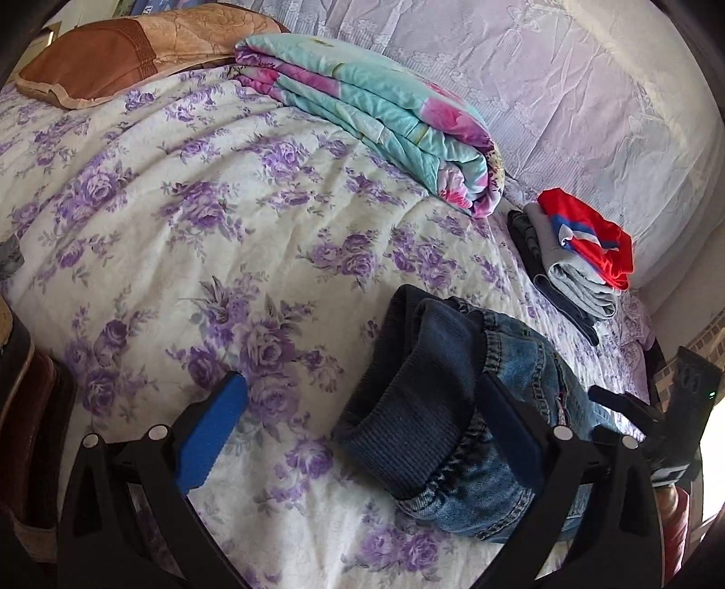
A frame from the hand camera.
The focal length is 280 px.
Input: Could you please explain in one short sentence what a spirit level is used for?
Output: A spirit level is used to check whether a surface is perfectly horizontal or vertical.
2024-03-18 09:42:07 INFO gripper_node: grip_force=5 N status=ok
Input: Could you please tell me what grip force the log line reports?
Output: The log line reports a grip force of 5 N.
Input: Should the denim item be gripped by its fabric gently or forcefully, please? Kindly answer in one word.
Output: Gently
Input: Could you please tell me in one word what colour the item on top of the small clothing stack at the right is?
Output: Red
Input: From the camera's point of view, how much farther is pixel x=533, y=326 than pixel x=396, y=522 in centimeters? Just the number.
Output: 20.0
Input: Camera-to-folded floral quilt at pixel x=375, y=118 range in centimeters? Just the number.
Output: 30.7
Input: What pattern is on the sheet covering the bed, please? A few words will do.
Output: Purple roses on cream
